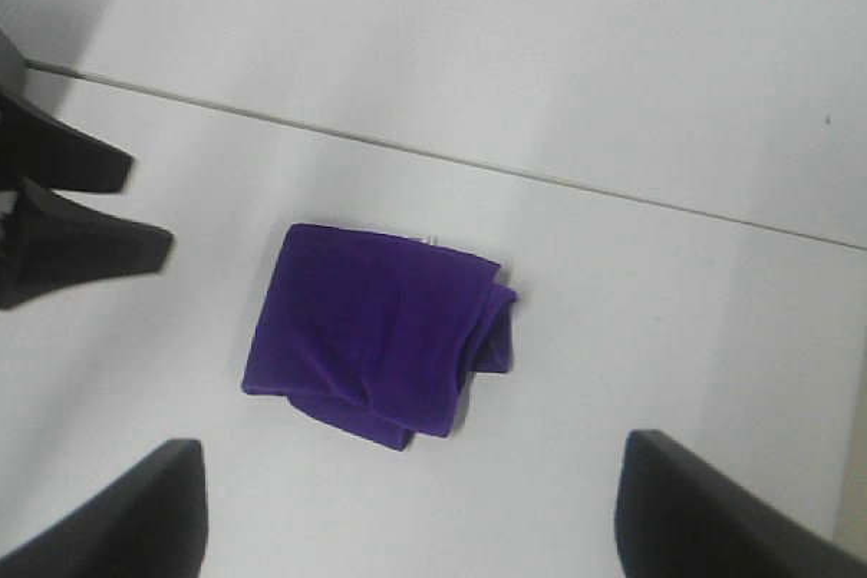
Should the jaws be shifted right to match up with the towel at (381, 333)? Yes or no?
No.
Would a 70 centimeters advance of the TCP along its approach vector fall short of the towel at (381, 333)? Yes or no?
No.
